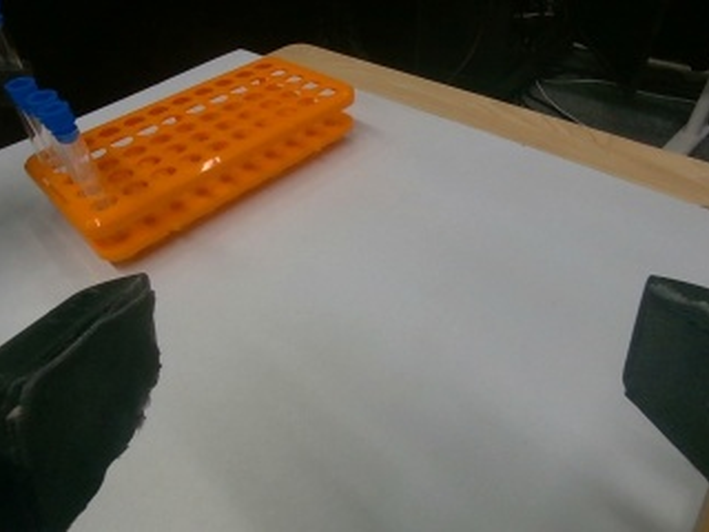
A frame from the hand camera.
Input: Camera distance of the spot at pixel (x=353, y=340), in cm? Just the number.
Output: 27.9
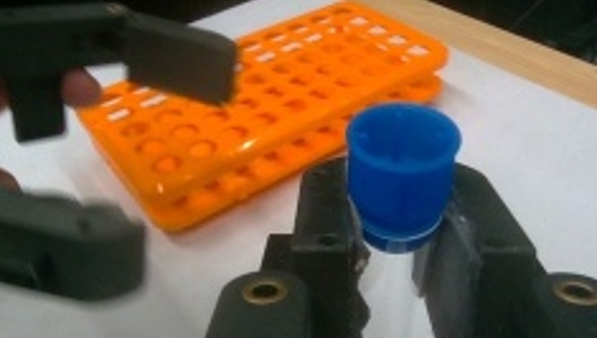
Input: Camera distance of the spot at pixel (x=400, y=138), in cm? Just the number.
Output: 7.8
